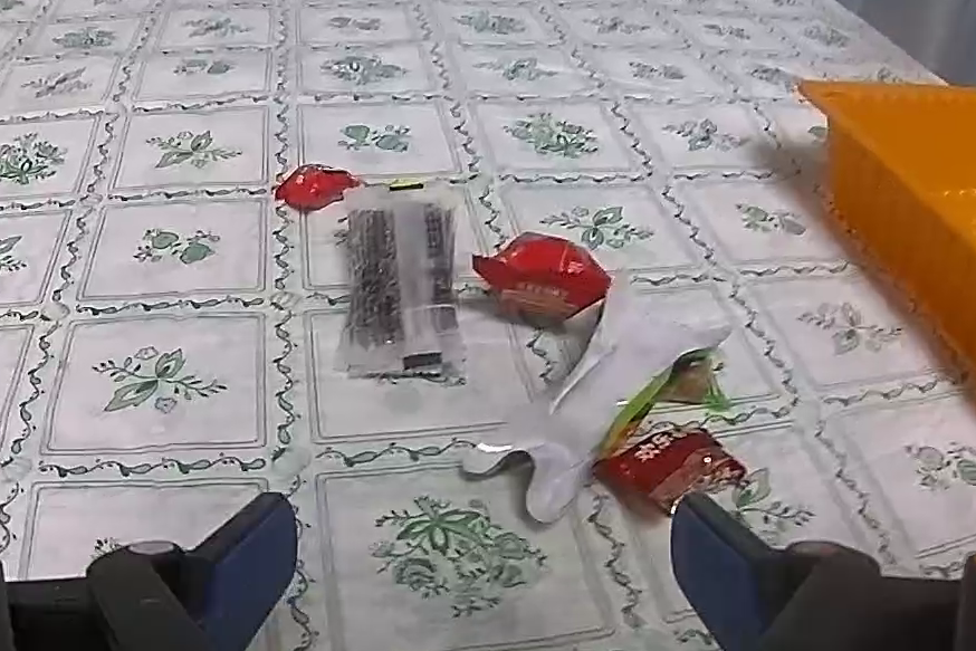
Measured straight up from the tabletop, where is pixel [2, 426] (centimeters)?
It's 0.0 centimetres up.
